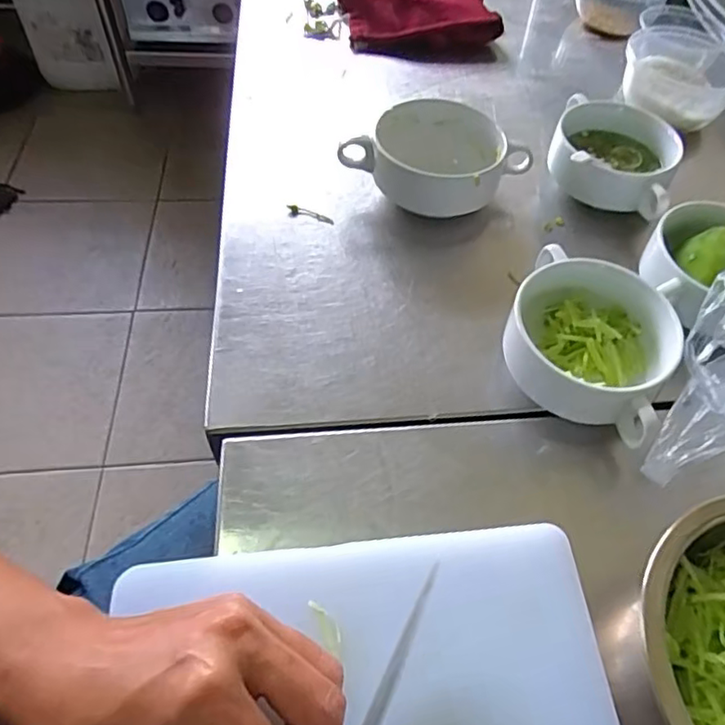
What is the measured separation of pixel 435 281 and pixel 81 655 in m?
0.309

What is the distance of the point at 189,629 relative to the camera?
24.9 cm

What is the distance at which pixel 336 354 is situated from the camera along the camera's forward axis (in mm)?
412

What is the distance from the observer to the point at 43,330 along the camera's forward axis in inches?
58.82

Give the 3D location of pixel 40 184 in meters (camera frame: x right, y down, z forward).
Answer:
(-0.901, -0.507, 1.829)

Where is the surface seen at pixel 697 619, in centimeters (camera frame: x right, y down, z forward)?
(15.6, 11.9, 27.8)

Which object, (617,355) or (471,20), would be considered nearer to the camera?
(617,355)

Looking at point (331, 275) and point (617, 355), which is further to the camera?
point (331, 275)

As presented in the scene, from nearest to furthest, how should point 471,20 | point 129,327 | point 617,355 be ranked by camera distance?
1. point 617,355
2. point 471,20
3. point 129,327

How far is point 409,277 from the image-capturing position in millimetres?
454

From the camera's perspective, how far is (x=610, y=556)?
36.1 cm

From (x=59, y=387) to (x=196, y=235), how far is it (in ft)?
1.653

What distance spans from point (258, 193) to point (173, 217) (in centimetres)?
113.2

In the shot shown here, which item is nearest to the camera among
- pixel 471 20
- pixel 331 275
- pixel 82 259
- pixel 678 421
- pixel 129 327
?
pixel 678 421

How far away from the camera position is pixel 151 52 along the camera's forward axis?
1.830 m

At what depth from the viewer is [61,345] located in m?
1.474

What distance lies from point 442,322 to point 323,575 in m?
0.189

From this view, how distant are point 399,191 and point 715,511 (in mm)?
314

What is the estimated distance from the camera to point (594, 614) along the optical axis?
13.83 inches

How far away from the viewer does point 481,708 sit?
29.1 centimetres

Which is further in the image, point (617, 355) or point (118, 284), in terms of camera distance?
point (118, 284)

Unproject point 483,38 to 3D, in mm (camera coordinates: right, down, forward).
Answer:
(130, -347, 640)

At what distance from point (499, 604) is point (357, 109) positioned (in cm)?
51.2
